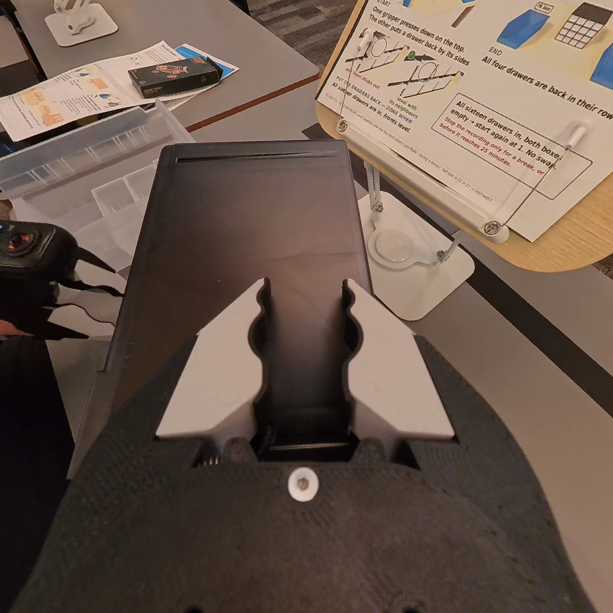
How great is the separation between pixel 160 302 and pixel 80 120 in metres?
0.693

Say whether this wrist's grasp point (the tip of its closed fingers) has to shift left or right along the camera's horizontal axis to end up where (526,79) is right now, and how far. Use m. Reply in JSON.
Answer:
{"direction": "right", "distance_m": 0.182}

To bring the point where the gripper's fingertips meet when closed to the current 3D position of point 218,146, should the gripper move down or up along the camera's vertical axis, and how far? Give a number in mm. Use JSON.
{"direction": "up", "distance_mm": 121}

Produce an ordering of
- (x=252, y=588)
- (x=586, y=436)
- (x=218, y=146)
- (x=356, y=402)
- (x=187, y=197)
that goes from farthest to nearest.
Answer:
(x=586, y=436) > (x=218, y=146) > (x=187, y=197) > (x=356, y=402) > (x=252, y=588)

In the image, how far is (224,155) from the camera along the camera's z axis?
215 mm

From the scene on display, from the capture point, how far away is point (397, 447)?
2.52 inches

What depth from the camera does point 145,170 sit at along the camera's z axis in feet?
1.516

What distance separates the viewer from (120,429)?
62mm

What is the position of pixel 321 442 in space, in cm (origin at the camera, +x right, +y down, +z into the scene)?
(0.7, 6.5, 12.3)

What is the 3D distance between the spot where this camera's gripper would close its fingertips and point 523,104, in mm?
247

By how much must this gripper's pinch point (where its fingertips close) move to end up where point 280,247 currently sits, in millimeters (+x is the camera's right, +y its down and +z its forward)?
(-18, -25, 21)

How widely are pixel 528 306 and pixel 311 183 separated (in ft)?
1.272

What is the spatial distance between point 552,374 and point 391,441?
41.9cm

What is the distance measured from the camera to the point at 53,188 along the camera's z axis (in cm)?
44.6

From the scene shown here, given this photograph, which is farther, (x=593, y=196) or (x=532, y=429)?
(x=532, y=429)

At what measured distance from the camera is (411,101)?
0.854 feet

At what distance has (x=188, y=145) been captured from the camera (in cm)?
21.7

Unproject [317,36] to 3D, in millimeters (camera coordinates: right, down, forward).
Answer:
(86, -2174, 2071)

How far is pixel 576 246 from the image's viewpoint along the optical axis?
213 mm

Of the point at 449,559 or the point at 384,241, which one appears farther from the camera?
the point at 384,241

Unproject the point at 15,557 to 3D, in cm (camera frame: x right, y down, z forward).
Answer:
(-31.6, 27.2, 27.9)

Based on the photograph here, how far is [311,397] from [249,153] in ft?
0.656

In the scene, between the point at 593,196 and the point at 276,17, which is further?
the point at 276,17

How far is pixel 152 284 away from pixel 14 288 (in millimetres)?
179

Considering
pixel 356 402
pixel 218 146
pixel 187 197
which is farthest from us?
pixel 218 146

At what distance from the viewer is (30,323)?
24.7cm

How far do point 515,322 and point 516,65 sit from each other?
30.4 cm
